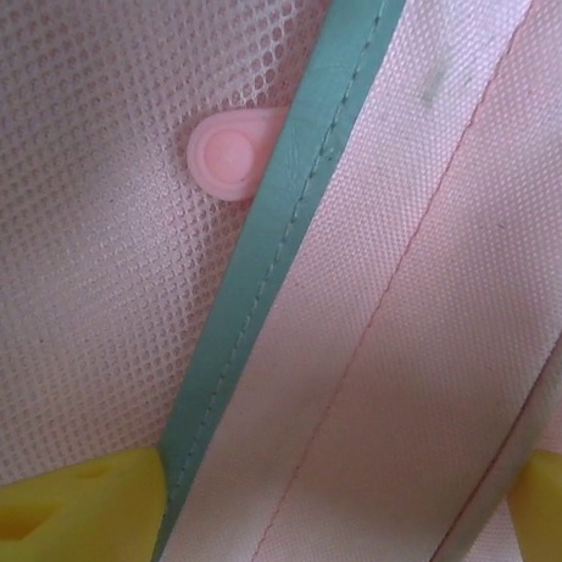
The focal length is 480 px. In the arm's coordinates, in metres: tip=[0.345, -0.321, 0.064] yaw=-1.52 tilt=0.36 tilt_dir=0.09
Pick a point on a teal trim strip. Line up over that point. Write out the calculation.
Teal trim strip: pixel (272, 270)
Spot straight below the gripper: (336, 470)
Error right in the picture ≈ -0.011 m
Error up in the picture ≈ 0.040 m
Picture right, in the arm's axes = (cos(yaw), sin(yaw)) = (cos(-1.52), sin(-1.52)) = (0.051, -0.999)
Picture up, in the arm's axes = (-sin(yaw), cos(yaw)) = (0.999, 0.051)
Move = error right × picture right + error up × picture up = -0.011 × (0.051, -0.999) + 0.040 × (0.999, 0.051) = (0.039, 0.013) m
Target = tip + move = (0.345, -0.321) + (0.039, 0.013) = (0.384, -0.308) m
Distance to move = √(0.039² + 0.013²) = 0.041 m
Lined up already (within 0.02 m)? 0.041 ≥ 0.02, so no
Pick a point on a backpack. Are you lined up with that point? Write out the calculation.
Backpack: pixel (429, 306)
Spot straight below the gripper: (336, 470)
Error right in the picture ≈ 0.017 m
Error up in the picture ≈ 0.033 m
Picture right, in the arm's axes = (cos(yaw), sin(yaw)) = (cos(-1.52), sin(-1.52)) = (0.051, -0.999)
Picture up, in the arm's axes = (-sin(yaw), cos(yaw)) = (0.999, 0.051)
Move = error right × picture right + error up × picture up = 0.017 × (0.051, -0.999) + 0.033 × (0.999, 0.051) = (0.034, -0.015) m
Target = tip + move = (0.345, -0.321) + (0.034, -0.015) = (0.379, -0.336) m
Distance to move = √(0.034² + (-0.015)²) = 0.037 m
Lined up (within 0.02 m)? 0.037 ≥ 0.02, so no
